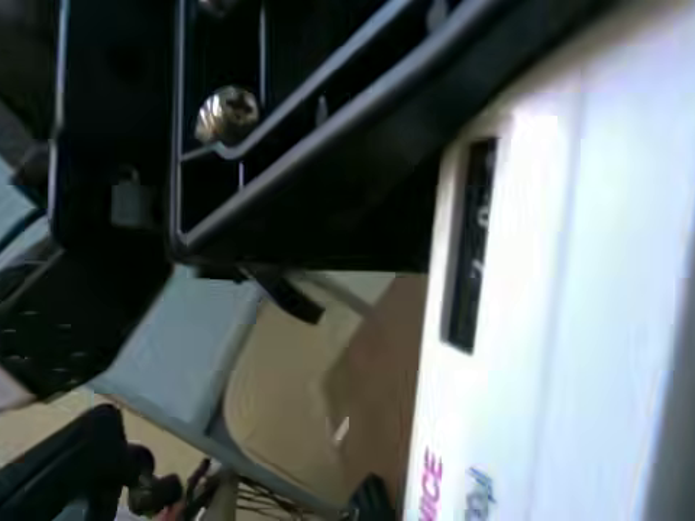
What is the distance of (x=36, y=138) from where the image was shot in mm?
175

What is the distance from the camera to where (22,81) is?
0.17 meters

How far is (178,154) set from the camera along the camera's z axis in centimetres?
9.3

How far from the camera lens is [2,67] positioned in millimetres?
163

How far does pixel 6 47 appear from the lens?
159 millimetres

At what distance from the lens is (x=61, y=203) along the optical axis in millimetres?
168

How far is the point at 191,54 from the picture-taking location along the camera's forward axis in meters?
0.10

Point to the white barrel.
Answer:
(592, 291)
